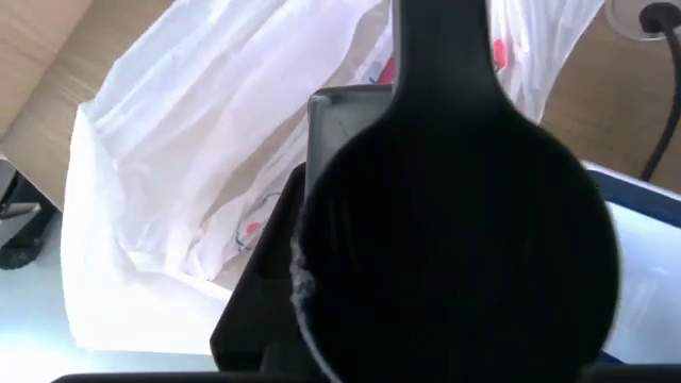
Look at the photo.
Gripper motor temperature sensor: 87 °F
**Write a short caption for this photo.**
A large dark object with a rounded end looms in front of a crumpled plastic bag on a wooden surface.

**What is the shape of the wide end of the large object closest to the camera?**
Rounded

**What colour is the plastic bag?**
Mostly white

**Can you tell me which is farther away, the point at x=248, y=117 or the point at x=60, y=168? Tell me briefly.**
The more distant is the point at x=60, y=168.

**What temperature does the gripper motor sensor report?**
The gripper motor sensor reports 87 °F.

